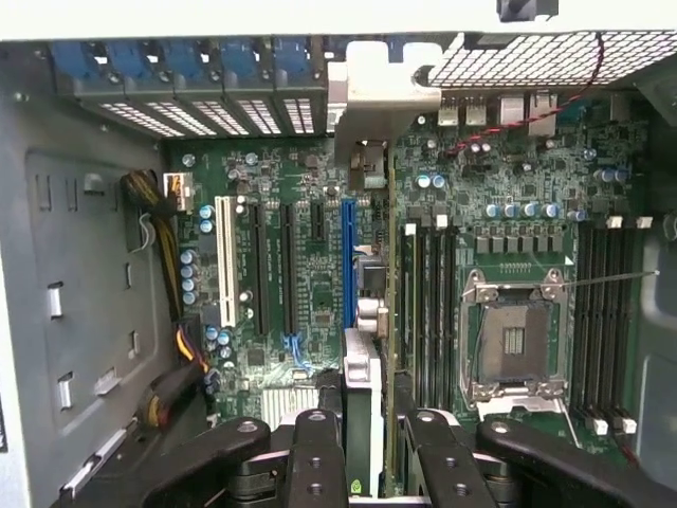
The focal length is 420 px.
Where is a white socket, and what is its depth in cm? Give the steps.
Location: (223, 259)
Edge pixels: (224, 195), (229, 326)
Apparent span = √((229 − 224)² + (326 − 195)²) = 131 px
Actual span ≈ 8.5 cm
Distance = focal length × actual span / apparent span = 420 × 8.5 / 131 = 27.3 cm
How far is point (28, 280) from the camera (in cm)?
15.0
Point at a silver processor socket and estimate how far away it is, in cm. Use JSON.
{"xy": [516, 339], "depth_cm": 29.5}
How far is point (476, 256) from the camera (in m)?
0.29
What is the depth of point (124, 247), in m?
0.22
